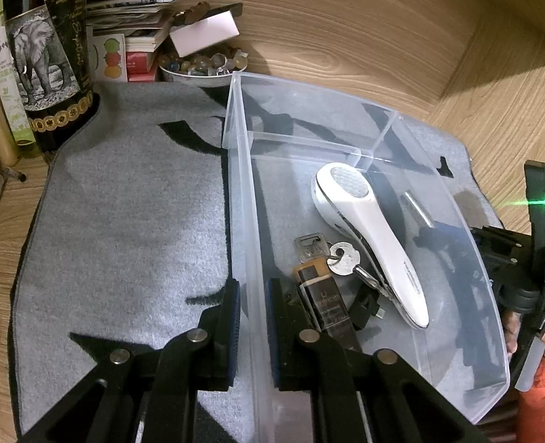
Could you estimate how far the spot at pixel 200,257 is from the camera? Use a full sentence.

The spot at pixel 200,257 appears at a camera distance of 16.3cm.

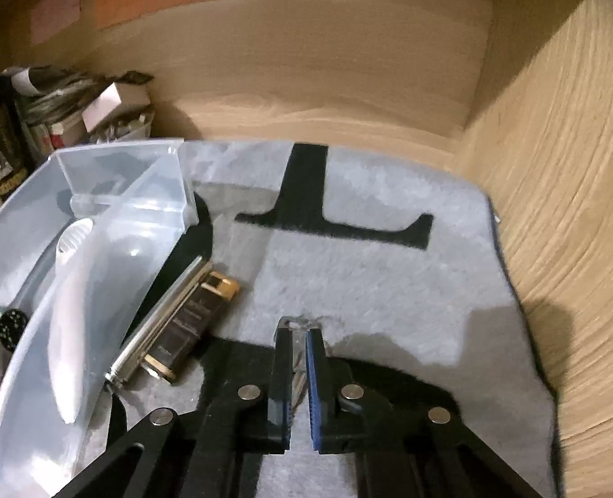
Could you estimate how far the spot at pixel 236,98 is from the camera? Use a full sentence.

The spot at pixel 236,98 appears at a camera distance of 32.3cm.

